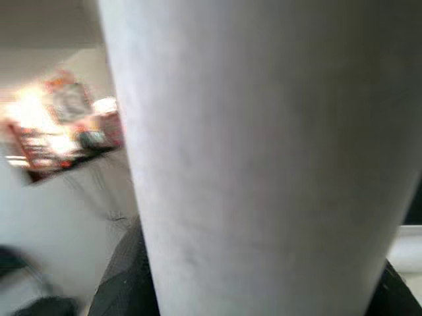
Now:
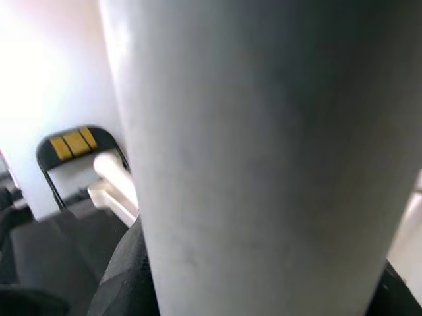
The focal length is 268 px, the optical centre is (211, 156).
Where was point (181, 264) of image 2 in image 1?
moved
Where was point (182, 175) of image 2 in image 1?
moved
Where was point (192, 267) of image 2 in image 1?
moved
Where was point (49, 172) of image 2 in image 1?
out of view
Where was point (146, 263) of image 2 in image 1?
on the gripper
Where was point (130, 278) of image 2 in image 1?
on the gripper
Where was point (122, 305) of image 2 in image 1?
on the gripper
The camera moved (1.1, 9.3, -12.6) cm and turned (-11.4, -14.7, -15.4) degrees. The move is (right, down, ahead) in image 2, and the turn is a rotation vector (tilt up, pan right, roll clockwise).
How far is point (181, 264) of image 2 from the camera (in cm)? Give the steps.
In image 1: it moved, so can't triangulate
Depth by eye ~ 5.9 cm
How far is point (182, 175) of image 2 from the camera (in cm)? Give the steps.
In image 1: it moved, so can't triangulate
Depth by eye ~ 5.1 cm
